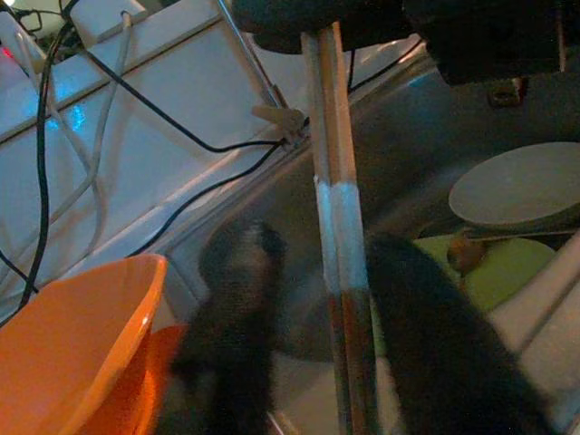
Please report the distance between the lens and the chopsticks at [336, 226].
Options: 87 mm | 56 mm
87 mm
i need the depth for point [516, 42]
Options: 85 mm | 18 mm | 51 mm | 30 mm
85 mm
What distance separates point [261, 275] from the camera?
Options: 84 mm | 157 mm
84 mm
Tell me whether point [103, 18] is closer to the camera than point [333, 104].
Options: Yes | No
No
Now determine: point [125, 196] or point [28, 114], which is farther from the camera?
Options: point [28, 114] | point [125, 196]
point [125, 196]
